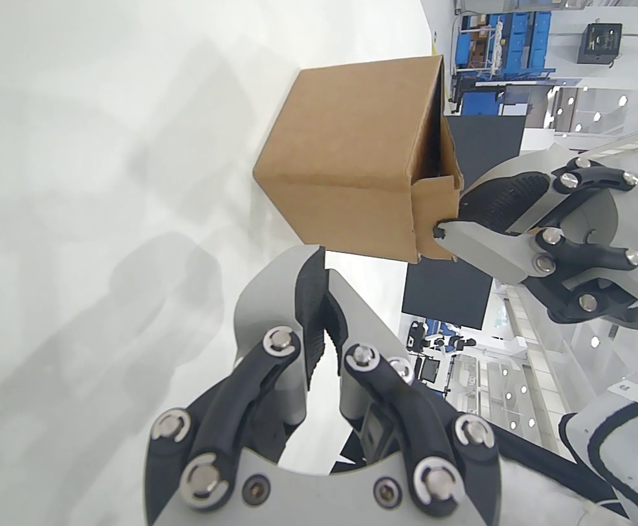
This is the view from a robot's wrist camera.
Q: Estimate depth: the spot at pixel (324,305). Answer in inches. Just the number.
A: 4.6
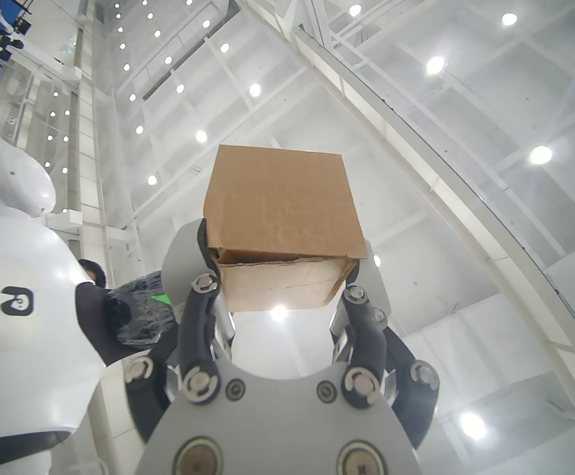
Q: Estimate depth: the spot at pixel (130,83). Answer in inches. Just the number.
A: 192.1
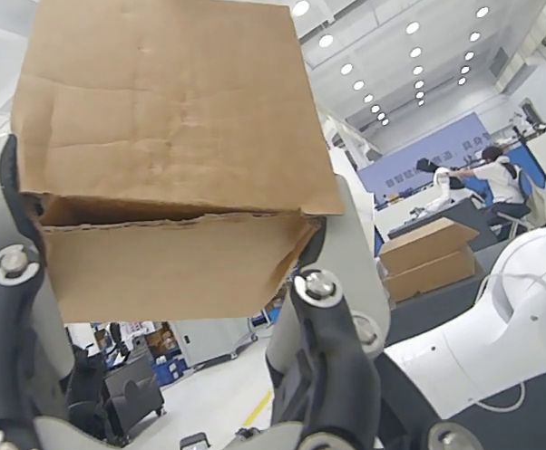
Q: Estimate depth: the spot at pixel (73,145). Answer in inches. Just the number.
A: 3.8
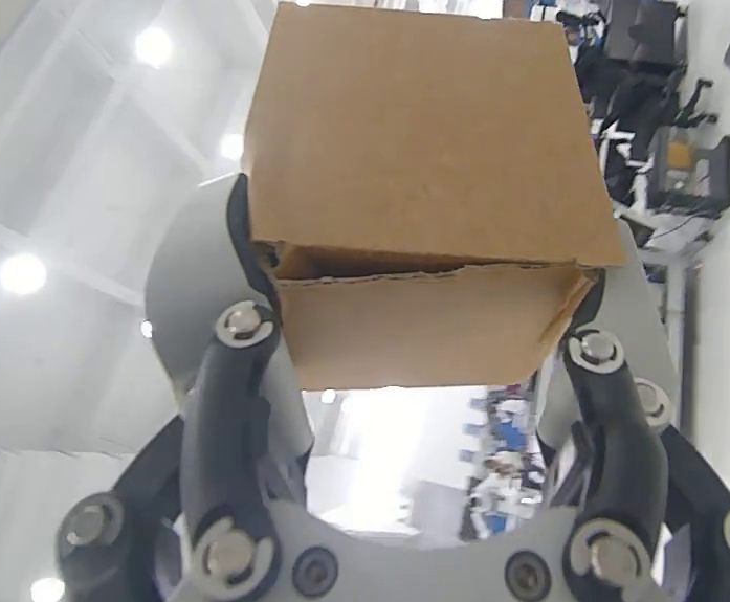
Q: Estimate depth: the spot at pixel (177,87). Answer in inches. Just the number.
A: 266.5
